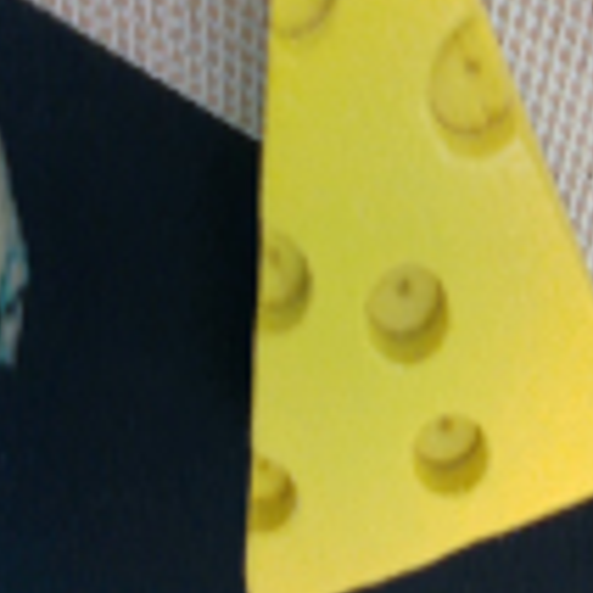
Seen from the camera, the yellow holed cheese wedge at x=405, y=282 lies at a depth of 7.4 cm.
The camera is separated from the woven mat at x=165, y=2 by 8.6 cm.
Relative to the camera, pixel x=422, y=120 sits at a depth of 6.6 cm.
